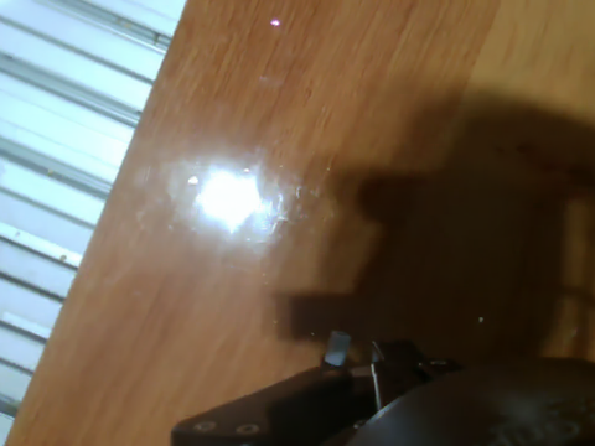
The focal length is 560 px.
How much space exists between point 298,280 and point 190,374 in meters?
0.083

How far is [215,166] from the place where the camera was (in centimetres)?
32.0

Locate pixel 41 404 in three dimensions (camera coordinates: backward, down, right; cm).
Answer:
(-32.3, 10.4, -14.7)

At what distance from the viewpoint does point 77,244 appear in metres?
0.322

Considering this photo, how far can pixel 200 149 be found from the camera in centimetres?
31.9

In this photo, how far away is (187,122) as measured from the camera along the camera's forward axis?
318mm

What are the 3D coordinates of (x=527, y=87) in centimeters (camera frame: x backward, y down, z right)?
(-32.4, -7.8, 13.2)

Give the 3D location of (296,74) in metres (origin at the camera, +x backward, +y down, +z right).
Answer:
(-0.319, -0.084, 0.000)

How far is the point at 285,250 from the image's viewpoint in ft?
1.059

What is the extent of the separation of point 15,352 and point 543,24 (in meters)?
0.357

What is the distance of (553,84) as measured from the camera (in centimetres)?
32.5

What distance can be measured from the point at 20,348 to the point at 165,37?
197mm

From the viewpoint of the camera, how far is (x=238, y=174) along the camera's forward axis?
1.051 feet

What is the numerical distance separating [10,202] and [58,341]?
0.084 meters

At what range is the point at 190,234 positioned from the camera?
0.321 metres

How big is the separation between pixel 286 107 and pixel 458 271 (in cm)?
13.7

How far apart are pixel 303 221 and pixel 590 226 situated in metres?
0.168

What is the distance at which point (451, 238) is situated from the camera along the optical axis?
0.326 meters
